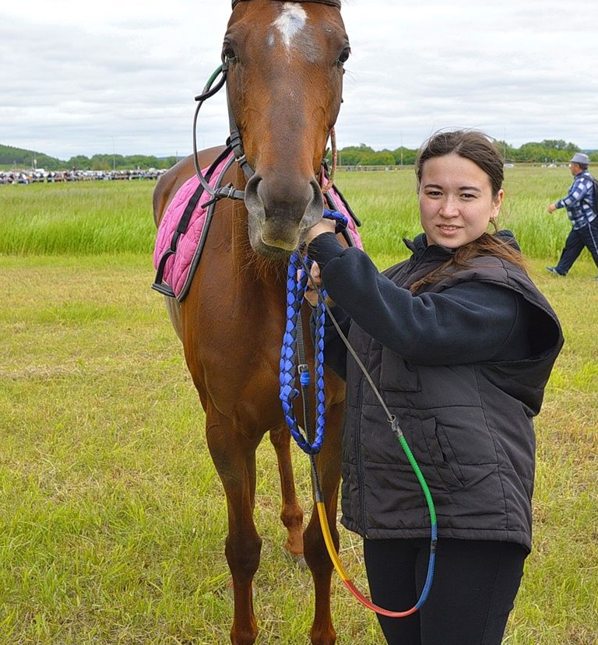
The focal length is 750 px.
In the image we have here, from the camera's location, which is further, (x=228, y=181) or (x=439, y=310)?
(x=228, y=181)

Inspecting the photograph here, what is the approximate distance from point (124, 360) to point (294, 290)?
17.5ft

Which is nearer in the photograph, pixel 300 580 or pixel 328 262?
pixel 328 262

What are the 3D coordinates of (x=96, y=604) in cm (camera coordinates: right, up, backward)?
(-92, -129, -338)

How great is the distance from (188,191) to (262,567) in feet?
6.40

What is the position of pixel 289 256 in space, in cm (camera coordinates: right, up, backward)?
(-3, 20, -222)

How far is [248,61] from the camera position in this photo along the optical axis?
2.08 m

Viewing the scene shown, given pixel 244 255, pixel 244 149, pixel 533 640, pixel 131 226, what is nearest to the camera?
pixel 244 149

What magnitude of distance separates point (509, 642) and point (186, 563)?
5.06 feet

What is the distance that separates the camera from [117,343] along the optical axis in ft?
25.9

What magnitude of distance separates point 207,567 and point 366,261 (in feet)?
7.86

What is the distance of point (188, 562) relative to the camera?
3712 millimetres

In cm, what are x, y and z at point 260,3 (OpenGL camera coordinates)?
(-11, 93, -217)

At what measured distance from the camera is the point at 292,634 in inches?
126

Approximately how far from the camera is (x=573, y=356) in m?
7.37

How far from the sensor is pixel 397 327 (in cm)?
175

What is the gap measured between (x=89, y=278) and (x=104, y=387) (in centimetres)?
627

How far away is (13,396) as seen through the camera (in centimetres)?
610

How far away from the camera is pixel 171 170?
18.5 feet

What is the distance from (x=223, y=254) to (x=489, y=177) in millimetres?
1082

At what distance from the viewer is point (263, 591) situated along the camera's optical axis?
3573 millimetres

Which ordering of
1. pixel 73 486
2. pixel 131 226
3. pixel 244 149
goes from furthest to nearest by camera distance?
pixel 131 226, pixel 73 486, pixel 244 149

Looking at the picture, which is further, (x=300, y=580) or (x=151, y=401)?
(x=151, y=401)
